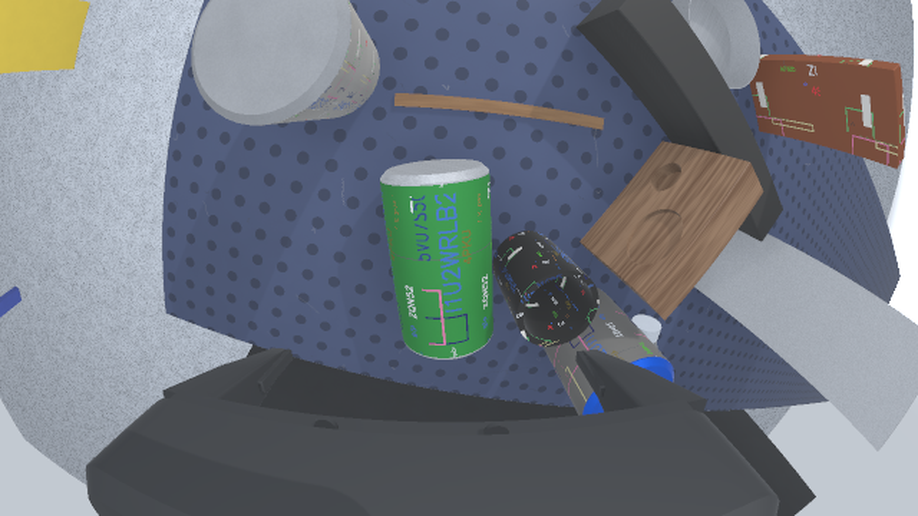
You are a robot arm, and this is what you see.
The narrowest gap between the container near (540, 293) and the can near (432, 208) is 7 millimeters.
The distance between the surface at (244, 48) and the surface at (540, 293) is 250 millimeters.
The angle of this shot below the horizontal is 66 degrees.
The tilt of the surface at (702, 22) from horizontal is 0 degrees.
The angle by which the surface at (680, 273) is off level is 1 degree.
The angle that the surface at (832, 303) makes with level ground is 90 degrees.
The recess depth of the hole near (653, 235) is 4 millimeters.
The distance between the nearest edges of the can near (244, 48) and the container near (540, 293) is 142 millimeters.
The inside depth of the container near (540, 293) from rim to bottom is 66 millimeters.
